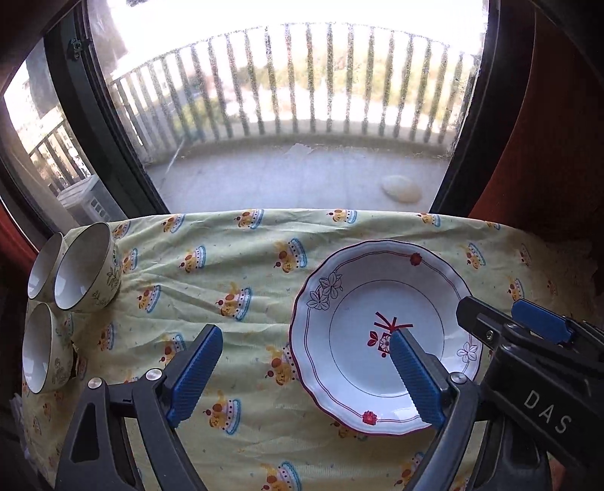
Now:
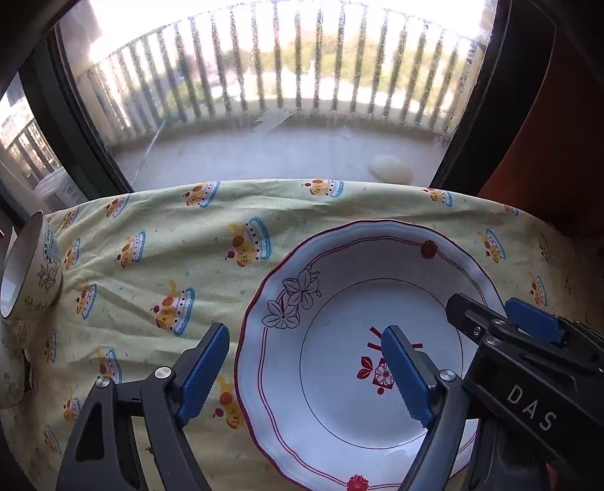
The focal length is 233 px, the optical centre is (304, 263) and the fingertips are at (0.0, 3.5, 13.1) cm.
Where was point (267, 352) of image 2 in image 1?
[310, 325]
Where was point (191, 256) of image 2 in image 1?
[247, 265]
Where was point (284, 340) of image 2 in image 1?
[319, 318]
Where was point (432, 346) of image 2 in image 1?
[420, 326]
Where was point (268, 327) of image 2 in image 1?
[311, 308]
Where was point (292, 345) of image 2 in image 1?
[324, 321]
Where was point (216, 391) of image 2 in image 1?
[269, 357]
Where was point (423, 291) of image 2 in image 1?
[413, 288]
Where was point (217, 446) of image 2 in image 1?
[267, 400]
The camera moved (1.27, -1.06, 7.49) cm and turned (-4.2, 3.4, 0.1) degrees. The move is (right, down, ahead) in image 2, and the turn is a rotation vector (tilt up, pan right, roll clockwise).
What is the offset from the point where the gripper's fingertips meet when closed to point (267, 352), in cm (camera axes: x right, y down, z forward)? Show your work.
Match in image 1: (310, 325)
Lens distortion: too large to triangulate
Depth ≈ 11.3 cm
Right of the camera ≈ -1.9 cm
Down from the camera ≈ 4.6 cm
Offset = (right, down, depth) − fingertips = (-1.9, 4.6, 11.3) − (0.0, 3.5, 13.1) = (-1.9, 1.1, -1.8) cm
Is that point where the fingertips would close? yes
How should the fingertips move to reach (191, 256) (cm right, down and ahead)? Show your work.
Match in image 1: (247, 265)
Lens distortion: too large to triangulate
Depth ≈ 16.9 cm
Right of the camera ≈ -8.9 cm
Down from the camera ≈ -0.6 cm
Offset = (right, down, depth) − fingertips = (-8.9, -0.6, 16.9) − (0.0, 3.5, 13.1) = (-8.9, -4.1, 3.8) cm
Is that point where the fingertips would close? no
